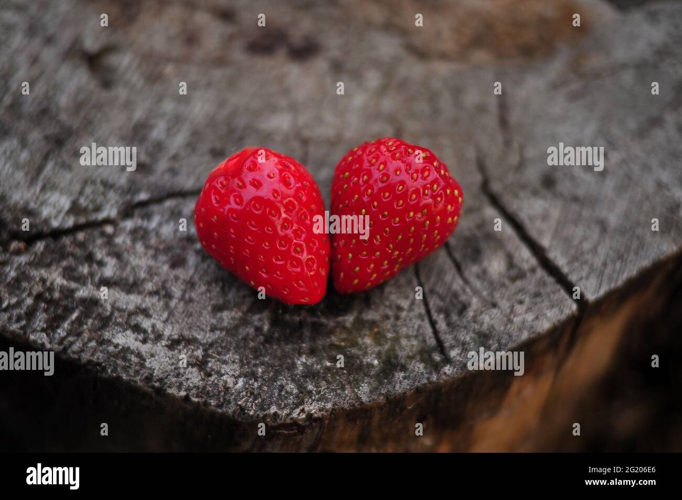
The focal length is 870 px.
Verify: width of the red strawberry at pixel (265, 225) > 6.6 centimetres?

no

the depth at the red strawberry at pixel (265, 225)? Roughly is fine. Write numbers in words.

nineteen centimetres

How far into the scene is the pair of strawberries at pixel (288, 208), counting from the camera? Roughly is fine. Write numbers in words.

nineteen centimetres

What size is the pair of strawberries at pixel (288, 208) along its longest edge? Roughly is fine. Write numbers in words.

six centimetres

